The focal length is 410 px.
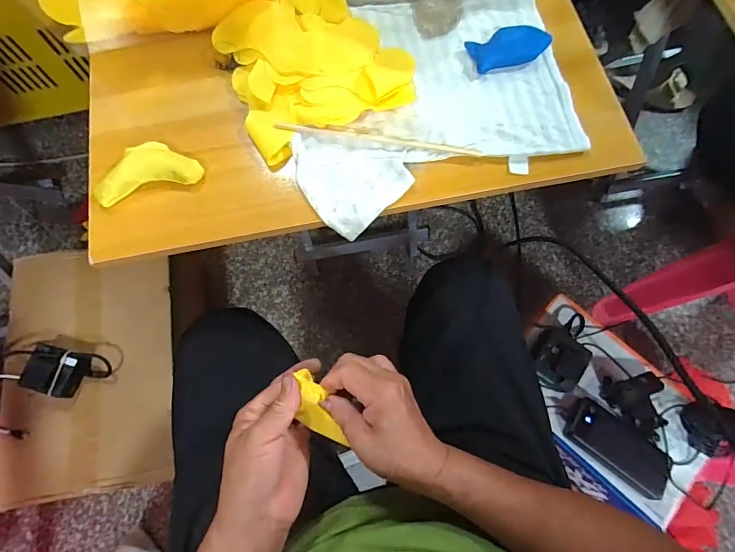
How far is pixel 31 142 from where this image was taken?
103.1cm

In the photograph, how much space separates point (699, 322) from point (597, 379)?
1.360 ft

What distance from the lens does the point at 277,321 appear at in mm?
901

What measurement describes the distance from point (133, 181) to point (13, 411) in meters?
0.513

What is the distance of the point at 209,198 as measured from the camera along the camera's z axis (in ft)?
1.440

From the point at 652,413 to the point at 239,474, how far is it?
634mm

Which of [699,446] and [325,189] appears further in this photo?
[699,446]

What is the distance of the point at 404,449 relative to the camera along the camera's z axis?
0.307 meters

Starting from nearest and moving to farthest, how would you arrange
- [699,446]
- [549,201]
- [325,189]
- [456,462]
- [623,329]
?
[456,462] → [325,189] → [699,446] → [623,329] → [549,201]

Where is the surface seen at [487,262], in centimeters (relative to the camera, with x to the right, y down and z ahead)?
(28.0, -3.2, 96.1)

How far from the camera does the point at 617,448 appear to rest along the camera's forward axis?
25.06 inches

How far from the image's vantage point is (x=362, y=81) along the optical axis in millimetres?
459

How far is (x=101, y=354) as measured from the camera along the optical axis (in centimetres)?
69.5

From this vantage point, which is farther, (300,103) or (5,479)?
(5,479)

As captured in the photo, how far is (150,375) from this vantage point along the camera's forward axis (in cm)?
70.6

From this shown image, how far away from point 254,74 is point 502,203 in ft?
2.273

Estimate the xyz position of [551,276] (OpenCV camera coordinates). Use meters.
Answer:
(0.414, 0.001, 0.930)

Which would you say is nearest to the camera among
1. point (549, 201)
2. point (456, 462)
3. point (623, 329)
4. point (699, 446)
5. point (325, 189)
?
point (456, 462)

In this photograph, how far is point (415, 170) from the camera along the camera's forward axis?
1.475ft

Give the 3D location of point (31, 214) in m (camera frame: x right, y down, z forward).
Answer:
(-0.818, -0.150, 1.005)

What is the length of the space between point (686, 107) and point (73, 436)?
1.507 metres

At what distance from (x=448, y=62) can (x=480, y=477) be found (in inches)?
17.66

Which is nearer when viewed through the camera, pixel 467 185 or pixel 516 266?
pixel 467 185
